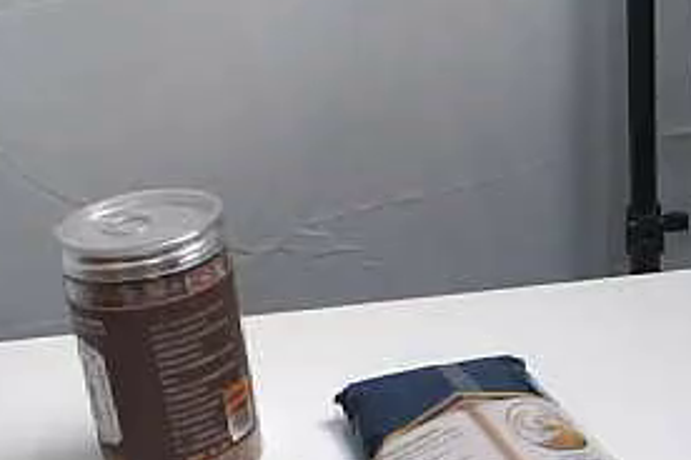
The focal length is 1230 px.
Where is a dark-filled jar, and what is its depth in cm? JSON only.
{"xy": [151, 291], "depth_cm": 50.4}
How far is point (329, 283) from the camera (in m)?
0.99
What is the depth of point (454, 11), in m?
0.91
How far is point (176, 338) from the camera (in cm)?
51.4
